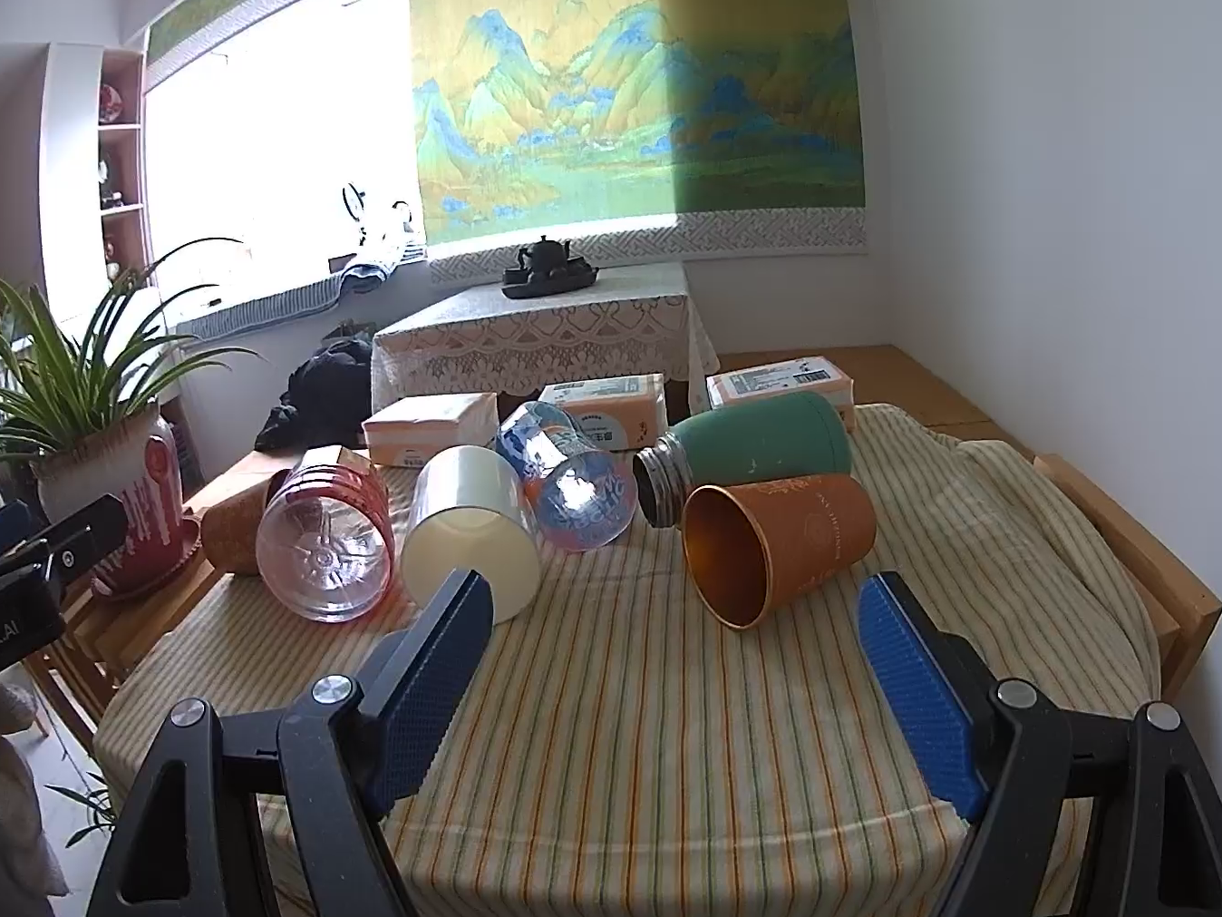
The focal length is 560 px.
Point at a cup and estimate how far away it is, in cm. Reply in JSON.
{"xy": [788, 556], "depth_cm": 24.0}
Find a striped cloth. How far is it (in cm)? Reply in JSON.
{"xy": [647, 781], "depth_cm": 18.6}
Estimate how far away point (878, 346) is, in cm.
184.5
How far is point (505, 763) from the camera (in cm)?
19.4
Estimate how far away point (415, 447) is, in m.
0.461
